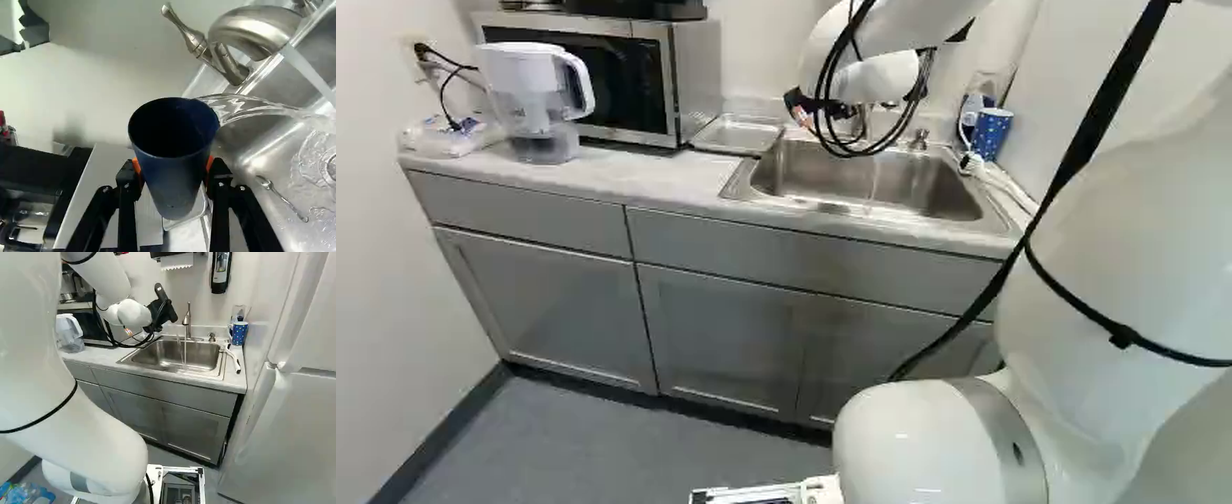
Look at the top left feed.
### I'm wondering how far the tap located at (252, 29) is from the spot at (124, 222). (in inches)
8.4 inches

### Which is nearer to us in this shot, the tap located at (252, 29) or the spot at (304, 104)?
the tap located at (252, 29)

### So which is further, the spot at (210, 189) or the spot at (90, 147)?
the spot at (90, 147)

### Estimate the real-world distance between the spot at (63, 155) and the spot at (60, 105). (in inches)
7.4 inches

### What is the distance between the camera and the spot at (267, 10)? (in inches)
4.6 inches

